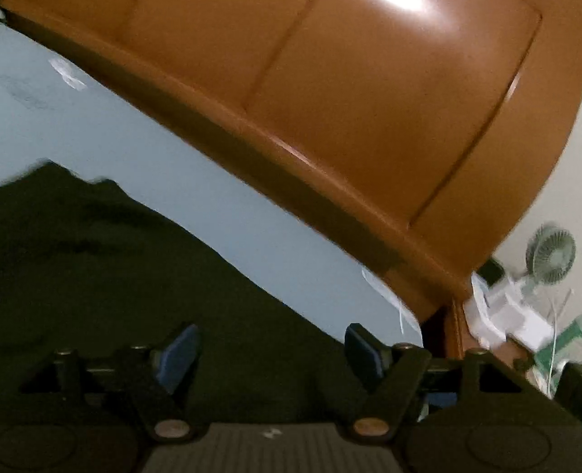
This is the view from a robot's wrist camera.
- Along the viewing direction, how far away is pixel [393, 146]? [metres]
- About 0.374 m
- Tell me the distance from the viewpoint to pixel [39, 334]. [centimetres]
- About 10.8 cm
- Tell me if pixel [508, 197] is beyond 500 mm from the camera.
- No
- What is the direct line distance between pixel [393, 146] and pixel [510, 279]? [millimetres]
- About 277 mm
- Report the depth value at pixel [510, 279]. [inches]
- About 16.9 in
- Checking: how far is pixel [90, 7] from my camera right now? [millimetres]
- About 401 mm
